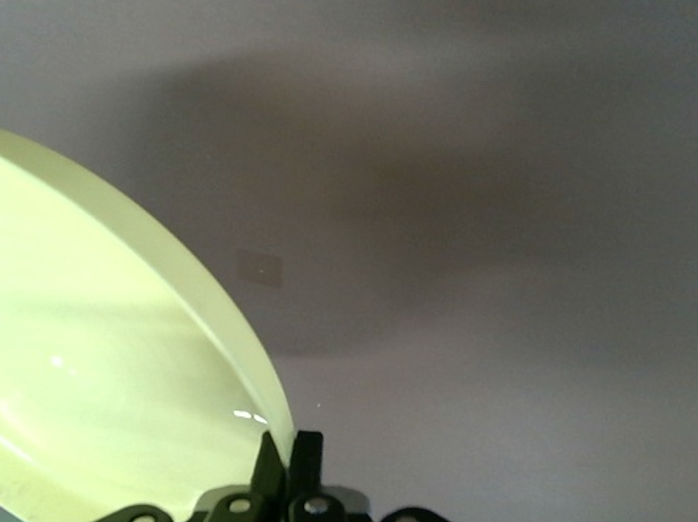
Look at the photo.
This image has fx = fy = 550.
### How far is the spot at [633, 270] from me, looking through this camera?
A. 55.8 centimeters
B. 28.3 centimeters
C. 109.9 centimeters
B

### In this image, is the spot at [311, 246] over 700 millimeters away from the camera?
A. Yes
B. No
B

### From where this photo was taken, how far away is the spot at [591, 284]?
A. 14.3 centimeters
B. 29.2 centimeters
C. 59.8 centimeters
B

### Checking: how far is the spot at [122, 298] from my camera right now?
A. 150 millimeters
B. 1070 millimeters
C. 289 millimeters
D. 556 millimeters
A

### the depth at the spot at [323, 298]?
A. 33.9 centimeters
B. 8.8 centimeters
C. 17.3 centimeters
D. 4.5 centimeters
A

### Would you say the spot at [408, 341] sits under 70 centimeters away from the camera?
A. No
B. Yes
B

